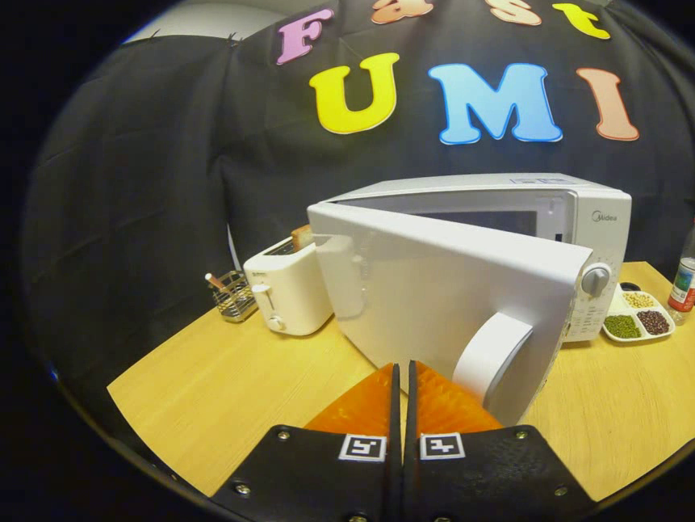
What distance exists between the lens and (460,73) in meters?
0.492

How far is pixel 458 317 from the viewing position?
0.143 meters

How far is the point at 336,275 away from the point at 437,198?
0.160 metres

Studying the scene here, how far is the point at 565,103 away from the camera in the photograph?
0.383 metres

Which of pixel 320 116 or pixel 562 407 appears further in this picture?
pixel 320 116

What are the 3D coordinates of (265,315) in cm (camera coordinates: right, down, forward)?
(-15.5, 11.3, 46.7)

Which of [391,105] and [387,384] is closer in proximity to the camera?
[387,384]

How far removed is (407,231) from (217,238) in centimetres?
96.0

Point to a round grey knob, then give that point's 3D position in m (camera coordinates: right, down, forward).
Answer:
[596, 280], at (0.263, 0.026, 0.189)

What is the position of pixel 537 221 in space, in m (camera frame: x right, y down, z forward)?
(0.185, -0.047, 0.210)

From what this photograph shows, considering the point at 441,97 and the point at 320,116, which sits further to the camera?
the point at 320,116

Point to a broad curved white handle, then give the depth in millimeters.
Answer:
(492,355), 98 millimeters

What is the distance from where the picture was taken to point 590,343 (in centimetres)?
23.2

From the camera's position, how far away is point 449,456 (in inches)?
2.10

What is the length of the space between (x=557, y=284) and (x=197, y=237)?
1.030 meters

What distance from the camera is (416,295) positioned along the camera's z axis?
175mm

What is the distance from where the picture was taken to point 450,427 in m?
0.075

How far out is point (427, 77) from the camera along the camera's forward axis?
0.541 m

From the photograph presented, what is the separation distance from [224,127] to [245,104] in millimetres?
128

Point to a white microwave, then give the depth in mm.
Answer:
[569, 218], 190 mm
